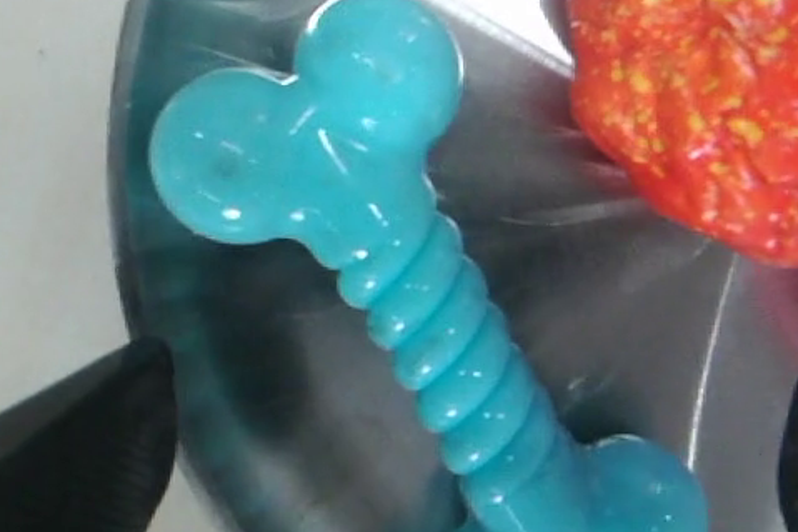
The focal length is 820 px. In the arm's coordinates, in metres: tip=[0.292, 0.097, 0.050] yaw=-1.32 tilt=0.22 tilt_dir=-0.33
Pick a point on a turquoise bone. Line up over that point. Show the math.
Turquoise bone: at (437, 317)
Spot straight below the gripper: (449, 356)
Offset right in the image ≈ -0.002 m
Offset up in the image ≈ 0.008 m
Image right, in the arm's axes = (cos(yaw), sin(yaw)) = (cos(-1.32), sin(-1.32)) = (0.248, -0.969)
Image up, in the arm's axes = (-sin(yaw), cos(yaw)) = (0.969, 0.248)
Move = offset right × image right + offset up × image up = -0.002 × (0.248, -0.969) + 0.008 × (0.969, 0.248) = (0.007, 0.004) m
Goal = tip + move = (0.292, 0.097) + (0.007, 0.004) = (0.299, 0.101) m
Length of the move = √(0.007² + 0.004²) = 0.008 m
Lined up before the move (within 0.02 m)? 0.008 < 0.02, so yes
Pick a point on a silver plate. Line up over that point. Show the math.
Silver plate: at (652, 326)
Spot straight below the gripper: (449, 356)
Offset right in the image ≈ 0.048 m
Offset up in the image ≈ -0.002 m
Image right, in the arm's axes = (cos(yaw), sin(yaw)) = (cos(-1.32), sin(-1.32)) = (0.248, -0.969)
Image up, in the arm's axes = (-sin(yaw), cos(yaw)) = (0.969, 0.248)
Move = offset right × image right + offset up × image up = 0.048 × (0.248, -0.969) + (-0.002) × (0.969, 0.248) = (0.010, -0.047) m
Goal = tip + move = (0.292, 0.097) + (0.010, -0.047) = (0.302, 0.050) m
Length of the move = √(0.010² + (-0.047)²) = 0.048 m
Lined up before the move (within 0.02 m)? 0.048 ≥ 0.02, so no
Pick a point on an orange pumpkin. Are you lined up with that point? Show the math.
Orange pumpkin: at (768, 60)
Spot straight below the gripper: (449, 356)
Offset right in the image ≈ 0.044 m
Offset up in the image ≈ 0.056 m
Image right, in the arm's axes = (cos(yaw), sin(yaw)) = (cos(-1.32), sin(-1.32)) = (0.248, -0.969)
Image up, in the arm's axes = (-sin(yaw), cos(yaw)) = (0.969, 0.248)
Move = offset right × image right + offset up × image up = 0.044 × (0.248, -0.969) + 0.056 × (0.969, 0.248) = (0.065, -0.029) m
Goal = tip + move = (0.292, 0.097) + (0.065, -0.029) = (0.357, 0.068) m
Length of the move = √(0.065² + (-0.029)²) = 0.071 m
Lined up (within 0.02 m)? 0.071 ≥ 0.02, so no
